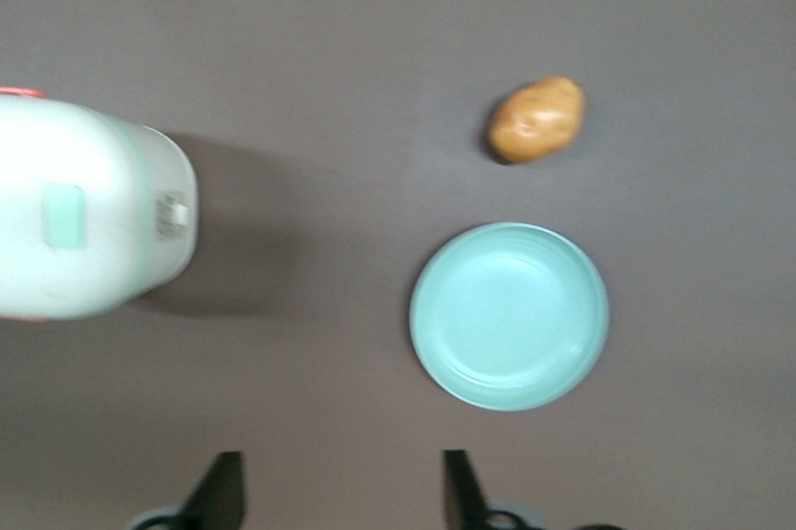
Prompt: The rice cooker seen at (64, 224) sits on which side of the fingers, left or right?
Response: Left.

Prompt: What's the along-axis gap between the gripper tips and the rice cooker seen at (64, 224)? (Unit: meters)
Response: ~0.206 meters.

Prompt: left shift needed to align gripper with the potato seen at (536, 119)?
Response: No.

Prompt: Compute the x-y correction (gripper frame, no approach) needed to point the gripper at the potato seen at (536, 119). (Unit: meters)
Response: Right 0.149 meters / up 0.162 meters.

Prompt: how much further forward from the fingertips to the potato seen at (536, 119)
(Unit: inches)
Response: ~12.8 inches.

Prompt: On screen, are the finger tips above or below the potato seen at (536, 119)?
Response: Below.

